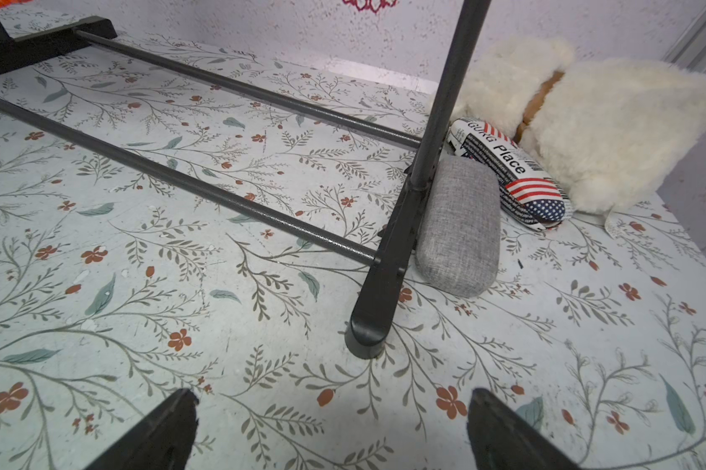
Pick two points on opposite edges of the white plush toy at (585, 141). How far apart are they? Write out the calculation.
Actual size ≈ 14.3 cm
Endpoints: (569, 197), (610, 59)
Apparent size = sqrt((610 - 569)^2 + (197 - 59)^2) = 144 px
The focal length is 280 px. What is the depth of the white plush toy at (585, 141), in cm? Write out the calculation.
Distance = focal length * actual size / apparent size = 280 * 14.3 / 144 = 27.8 cm
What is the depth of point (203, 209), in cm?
26.3
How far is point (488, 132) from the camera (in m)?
0.320
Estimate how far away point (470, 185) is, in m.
0.259
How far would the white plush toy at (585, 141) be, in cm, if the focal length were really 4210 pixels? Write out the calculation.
Distance = focal length * actual size / apparent size = 4210 * 14.3 / 144 = 418.1 cm
